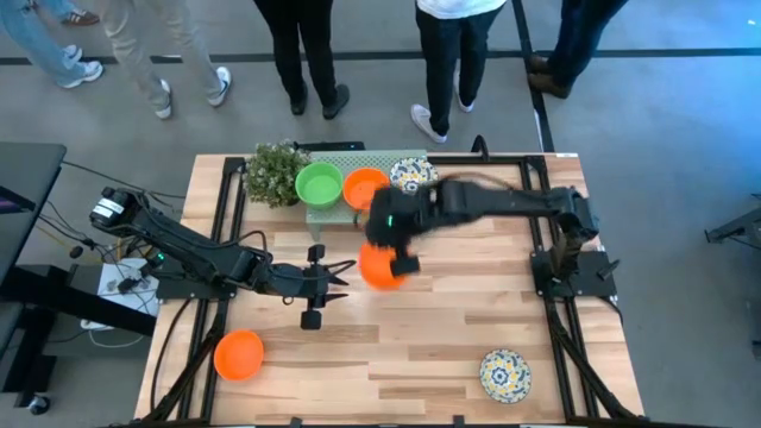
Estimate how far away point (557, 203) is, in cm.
63.1
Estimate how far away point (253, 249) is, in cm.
76.8
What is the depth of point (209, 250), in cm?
72.5
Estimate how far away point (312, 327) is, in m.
0.787
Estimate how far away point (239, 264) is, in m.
0.741
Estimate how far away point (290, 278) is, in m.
0.714
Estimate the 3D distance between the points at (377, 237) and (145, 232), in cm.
41.5
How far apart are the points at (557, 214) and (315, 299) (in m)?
0.504
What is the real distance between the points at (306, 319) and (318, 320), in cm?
2.6
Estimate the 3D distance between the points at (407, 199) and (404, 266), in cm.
16.9
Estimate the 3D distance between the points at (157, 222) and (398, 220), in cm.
43.7
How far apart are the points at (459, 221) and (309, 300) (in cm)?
38.8
